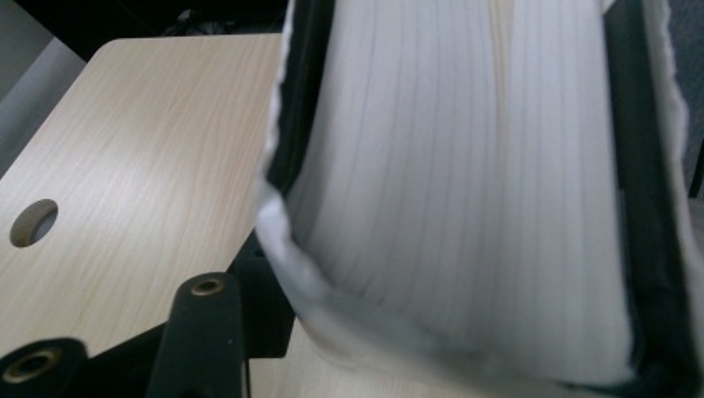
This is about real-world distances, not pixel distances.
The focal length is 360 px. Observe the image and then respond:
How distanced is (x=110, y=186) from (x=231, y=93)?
14.5cm

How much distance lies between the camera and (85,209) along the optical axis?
13.08 inches

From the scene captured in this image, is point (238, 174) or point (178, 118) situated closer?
point (238, 174)

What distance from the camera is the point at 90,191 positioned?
34.2 centimetres

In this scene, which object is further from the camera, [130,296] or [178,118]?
[178,118]

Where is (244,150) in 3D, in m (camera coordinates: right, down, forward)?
(-0.097, -0.044, 0.324)

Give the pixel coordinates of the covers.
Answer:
(638,206)

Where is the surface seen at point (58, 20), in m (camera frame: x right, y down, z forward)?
(-0.878, -0.535, 1.071)

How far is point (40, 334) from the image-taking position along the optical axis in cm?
28.1

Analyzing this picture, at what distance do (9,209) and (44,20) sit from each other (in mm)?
1076

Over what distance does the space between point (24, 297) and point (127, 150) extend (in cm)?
15.2

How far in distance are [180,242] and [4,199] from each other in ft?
0.745

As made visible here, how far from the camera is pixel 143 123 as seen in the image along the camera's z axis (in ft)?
1.214

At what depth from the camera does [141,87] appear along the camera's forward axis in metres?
0.399

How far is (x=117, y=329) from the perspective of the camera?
26.8 cm

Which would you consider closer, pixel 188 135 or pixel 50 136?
pixel 188 135

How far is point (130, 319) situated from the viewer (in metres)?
0.270

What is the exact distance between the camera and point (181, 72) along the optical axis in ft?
1.298
